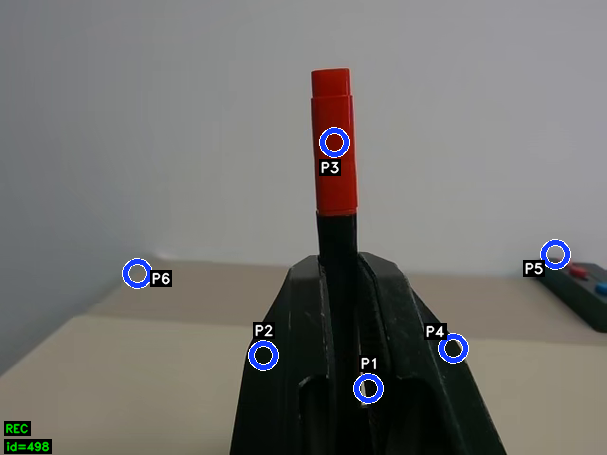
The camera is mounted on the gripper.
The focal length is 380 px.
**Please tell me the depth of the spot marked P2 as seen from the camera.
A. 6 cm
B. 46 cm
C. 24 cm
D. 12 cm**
A

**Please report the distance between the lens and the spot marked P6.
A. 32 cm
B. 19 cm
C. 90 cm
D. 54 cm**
D

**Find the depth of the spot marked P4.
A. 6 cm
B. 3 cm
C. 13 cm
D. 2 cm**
A

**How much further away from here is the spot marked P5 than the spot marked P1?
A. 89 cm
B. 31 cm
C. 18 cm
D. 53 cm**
D

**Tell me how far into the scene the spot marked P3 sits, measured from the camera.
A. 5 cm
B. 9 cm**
B

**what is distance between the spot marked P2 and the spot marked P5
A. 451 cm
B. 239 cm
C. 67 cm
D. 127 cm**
C

